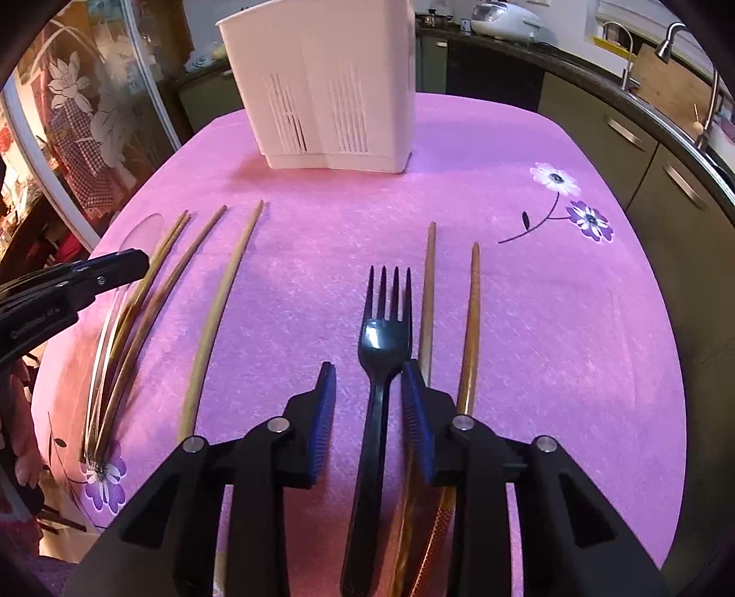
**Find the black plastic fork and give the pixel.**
(383, 331)

